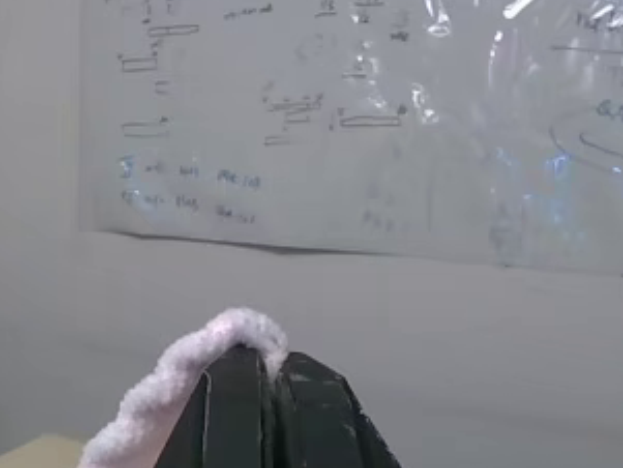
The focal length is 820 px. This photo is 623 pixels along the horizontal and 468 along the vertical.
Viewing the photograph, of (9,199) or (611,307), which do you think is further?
(9,199)

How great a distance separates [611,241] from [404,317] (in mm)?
305

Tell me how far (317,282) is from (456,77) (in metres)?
0.370

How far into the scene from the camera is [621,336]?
1.195 meters

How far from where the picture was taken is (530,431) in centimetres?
124.2

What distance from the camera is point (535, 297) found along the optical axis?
1227 mm

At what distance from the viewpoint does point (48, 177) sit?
1.479m

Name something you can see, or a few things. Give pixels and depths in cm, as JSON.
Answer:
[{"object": "whiteboard sheet", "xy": [460, 11], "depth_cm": 123.1}]

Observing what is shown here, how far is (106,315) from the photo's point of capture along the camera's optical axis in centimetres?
146.5

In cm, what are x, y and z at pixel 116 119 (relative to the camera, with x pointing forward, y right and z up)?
(142.0, -34.3, 20.1)

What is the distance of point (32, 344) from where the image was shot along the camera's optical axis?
5.013 ft

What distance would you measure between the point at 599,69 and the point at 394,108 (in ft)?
0.903

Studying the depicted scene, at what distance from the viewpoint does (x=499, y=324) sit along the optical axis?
4.081ft

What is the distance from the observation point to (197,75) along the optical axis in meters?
1.364

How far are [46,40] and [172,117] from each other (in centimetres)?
29.7

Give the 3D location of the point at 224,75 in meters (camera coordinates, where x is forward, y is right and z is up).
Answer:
(1.349, -0.145, 0.255)
